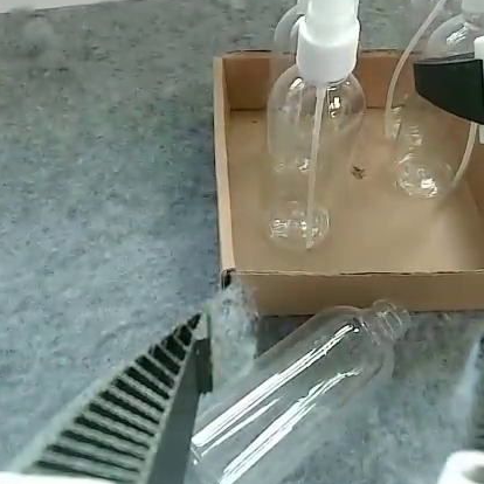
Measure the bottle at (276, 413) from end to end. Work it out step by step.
Actual span ≈ 12.2 cm
Endpoints: (200, 479), (398, 309)
Span in the image = sqrt((398 - 200)^2 + (479 - 309)^2) = 261 px
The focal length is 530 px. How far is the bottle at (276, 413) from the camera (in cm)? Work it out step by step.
Distance from the camera = focal length * actual span / span in the image = 530 * 12.2 / 261 = 24.8 cm
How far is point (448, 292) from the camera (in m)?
0.244
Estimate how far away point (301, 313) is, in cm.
26.0
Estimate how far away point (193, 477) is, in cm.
21.5
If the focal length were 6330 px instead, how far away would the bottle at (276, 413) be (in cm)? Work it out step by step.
Distance from the camera = focal length * actual span / span in the image = 6330 * 12.2 / 261 = 295.9 cm
